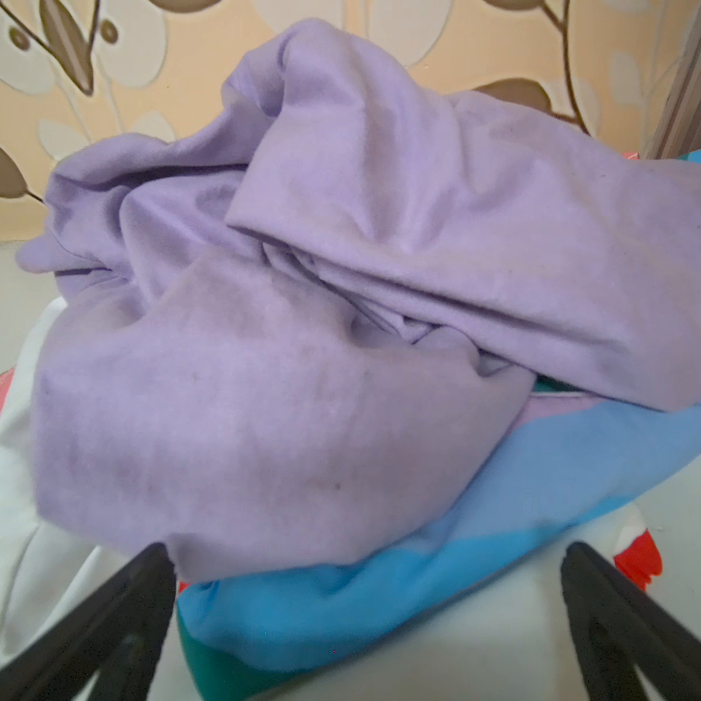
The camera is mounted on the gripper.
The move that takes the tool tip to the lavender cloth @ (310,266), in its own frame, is 1.8 centimetres left, 4.7 centimetres up and 7.5 centimetres forward.
